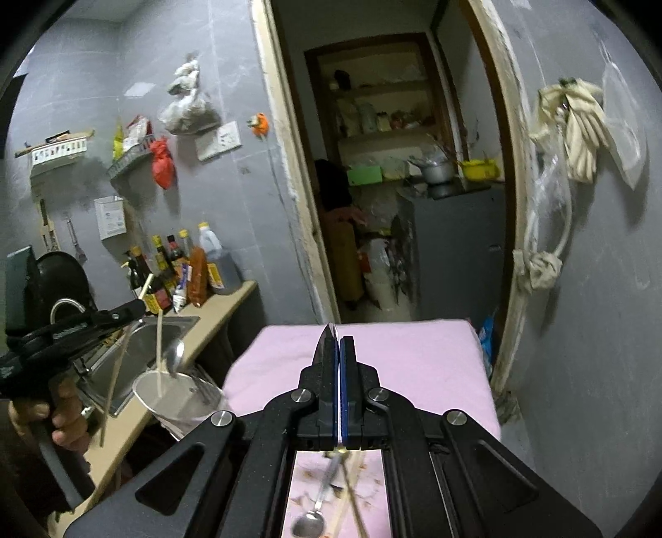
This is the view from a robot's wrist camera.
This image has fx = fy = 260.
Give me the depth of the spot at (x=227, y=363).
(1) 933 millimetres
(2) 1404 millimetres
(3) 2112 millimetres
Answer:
(1)
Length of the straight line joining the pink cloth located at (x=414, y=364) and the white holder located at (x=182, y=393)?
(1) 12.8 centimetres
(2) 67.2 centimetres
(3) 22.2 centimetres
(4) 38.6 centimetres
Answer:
(4)
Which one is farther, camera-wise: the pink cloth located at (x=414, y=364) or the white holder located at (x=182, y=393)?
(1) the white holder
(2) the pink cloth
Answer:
(2)
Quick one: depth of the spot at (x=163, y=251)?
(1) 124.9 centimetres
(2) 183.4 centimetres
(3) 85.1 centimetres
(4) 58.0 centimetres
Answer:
(3)
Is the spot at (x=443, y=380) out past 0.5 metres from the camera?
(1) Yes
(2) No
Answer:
(2)
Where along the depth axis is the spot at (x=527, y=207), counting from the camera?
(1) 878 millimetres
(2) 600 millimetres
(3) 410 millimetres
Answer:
(2)
